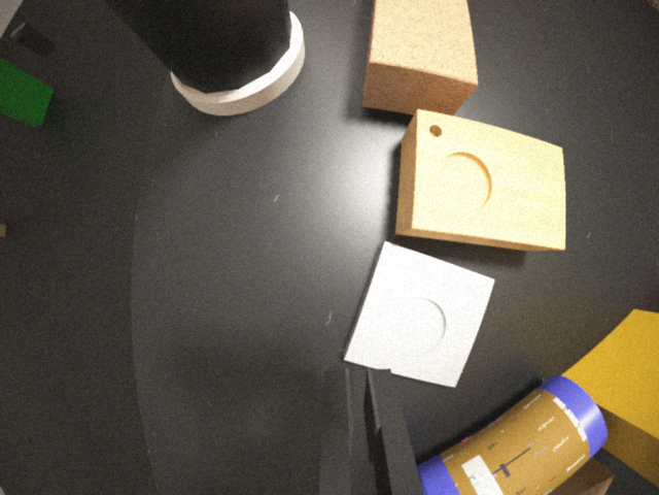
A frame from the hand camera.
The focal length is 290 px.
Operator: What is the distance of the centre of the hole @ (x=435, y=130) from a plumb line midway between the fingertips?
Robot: 11.9 cm.
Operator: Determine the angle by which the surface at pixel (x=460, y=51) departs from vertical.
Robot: 90°.
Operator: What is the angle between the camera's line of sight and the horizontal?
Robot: 88°.
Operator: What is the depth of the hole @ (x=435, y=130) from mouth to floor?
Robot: 0.7 cm.
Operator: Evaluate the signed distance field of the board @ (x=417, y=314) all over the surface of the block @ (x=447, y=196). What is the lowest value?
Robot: 0.7 cm.
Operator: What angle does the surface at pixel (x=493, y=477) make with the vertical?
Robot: 39°.
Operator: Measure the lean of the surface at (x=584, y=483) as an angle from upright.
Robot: 0°.
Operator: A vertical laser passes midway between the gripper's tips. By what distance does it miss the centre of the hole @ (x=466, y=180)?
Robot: 10.3 cm.
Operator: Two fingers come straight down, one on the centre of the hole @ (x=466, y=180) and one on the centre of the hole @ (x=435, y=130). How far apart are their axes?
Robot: 2.7 cm.
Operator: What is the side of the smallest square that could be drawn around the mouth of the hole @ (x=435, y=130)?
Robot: 0.7 cm.
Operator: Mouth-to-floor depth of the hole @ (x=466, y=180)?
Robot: 0.4 cm.
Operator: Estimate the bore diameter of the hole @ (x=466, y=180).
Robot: 2.9 cm.
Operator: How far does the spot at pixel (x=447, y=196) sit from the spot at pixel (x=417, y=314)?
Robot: 6.5 cm.
